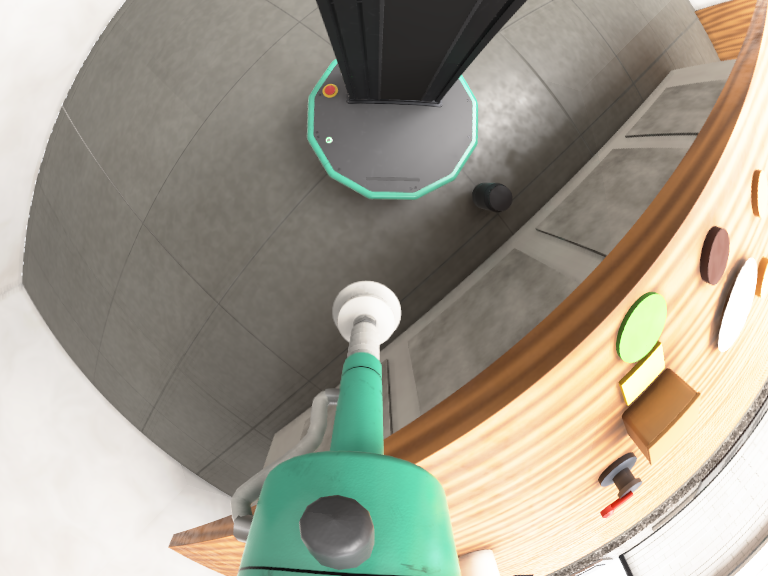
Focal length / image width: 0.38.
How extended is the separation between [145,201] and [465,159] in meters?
1.455

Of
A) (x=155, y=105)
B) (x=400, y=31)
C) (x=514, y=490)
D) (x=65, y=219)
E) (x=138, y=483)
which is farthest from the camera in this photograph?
(x=138, y=483)

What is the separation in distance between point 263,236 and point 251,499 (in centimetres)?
121.5

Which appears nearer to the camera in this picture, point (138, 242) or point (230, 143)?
point (230, 143)

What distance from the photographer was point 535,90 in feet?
3.082

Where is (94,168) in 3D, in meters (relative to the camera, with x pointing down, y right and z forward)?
(-0.675, -1.636, 0.954)

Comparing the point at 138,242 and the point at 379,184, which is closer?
the point at 379,184

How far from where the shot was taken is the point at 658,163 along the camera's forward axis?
24.16 inches

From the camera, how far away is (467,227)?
3.788 feet

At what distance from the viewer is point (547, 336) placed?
326mm

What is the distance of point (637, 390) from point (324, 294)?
1.146 m

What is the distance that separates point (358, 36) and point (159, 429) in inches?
102.66

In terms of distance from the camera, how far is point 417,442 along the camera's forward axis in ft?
1.191

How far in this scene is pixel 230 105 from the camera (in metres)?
0.941

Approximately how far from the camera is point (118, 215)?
3.491 ft

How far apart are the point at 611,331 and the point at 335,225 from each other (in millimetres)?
1033

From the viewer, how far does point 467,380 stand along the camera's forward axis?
0.754m

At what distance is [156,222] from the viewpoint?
1.096 meters

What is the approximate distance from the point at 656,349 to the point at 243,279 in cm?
138.9

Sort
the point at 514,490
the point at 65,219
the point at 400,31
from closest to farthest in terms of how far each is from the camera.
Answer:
the point at 400,31
the point at 514,490
the point at 65,219

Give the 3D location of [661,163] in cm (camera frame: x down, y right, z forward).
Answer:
(-42.4, 94.4, 60.0)

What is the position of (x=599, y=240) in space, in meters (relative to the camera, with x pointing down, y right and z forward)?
(-0.141, 0.638, 0.689)
